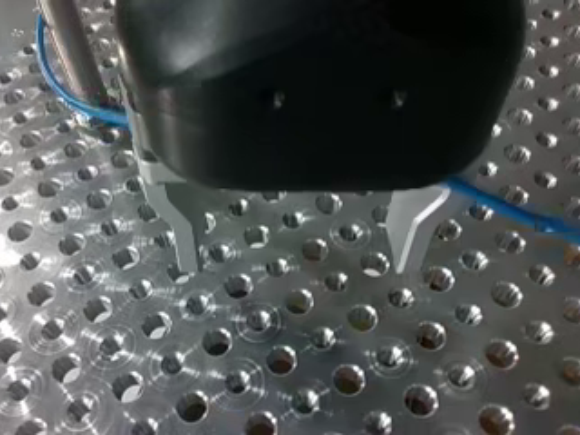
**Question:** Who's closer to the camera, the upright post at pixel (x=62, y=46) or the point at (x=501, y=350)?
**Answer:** point at (x=501, y=350)

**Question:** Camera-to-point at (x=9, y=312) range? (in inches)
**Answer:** 6.7

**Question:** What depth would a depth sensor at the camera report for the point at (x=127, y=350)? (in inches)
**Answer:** 6.4

